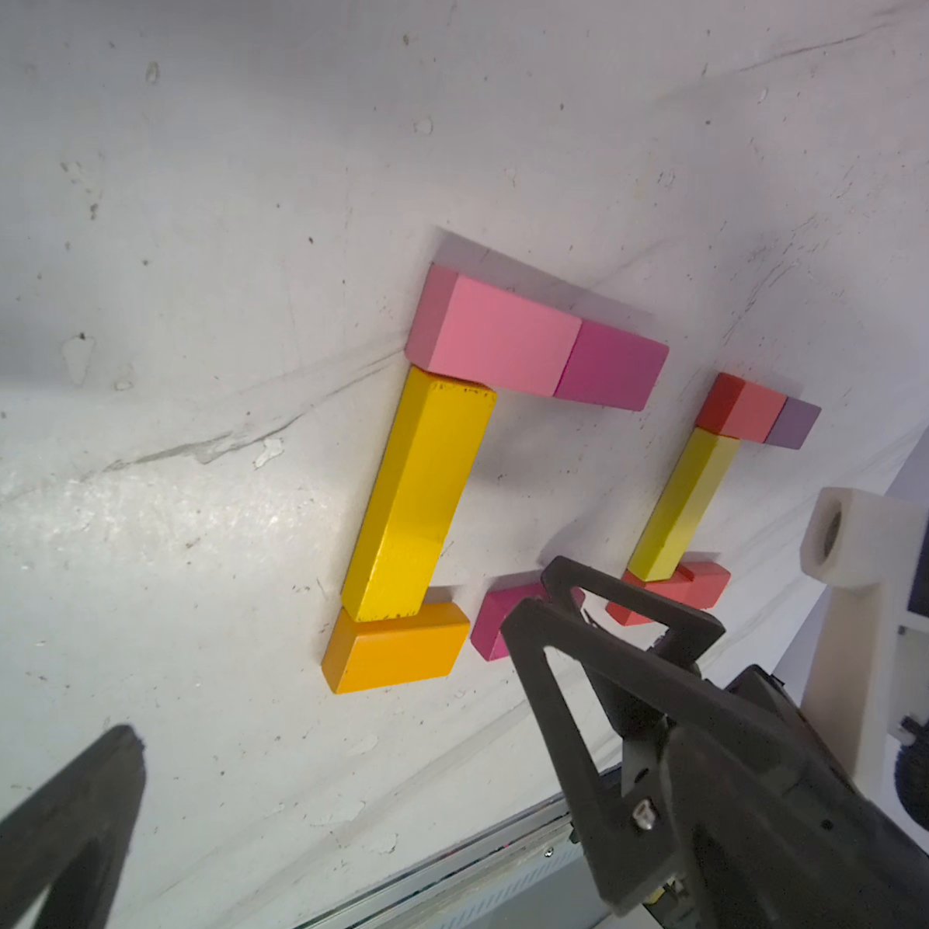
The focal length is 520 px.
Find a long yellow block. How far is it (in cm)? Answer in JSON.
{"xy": [445, 409], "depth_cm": 17.3}
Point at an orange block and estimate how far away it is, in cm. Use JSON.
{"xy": [393, 652], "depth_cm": 21.2}
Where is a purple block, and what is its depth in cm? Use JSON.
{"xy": [616, 360], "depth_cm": 20.7}
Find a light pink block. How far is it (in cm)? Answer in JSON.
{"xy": [492, 338], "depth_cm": 16.9}
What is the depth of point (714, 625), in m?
0.234
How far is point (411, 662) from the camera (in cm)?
22.1
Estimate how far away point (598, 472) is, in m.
0.262
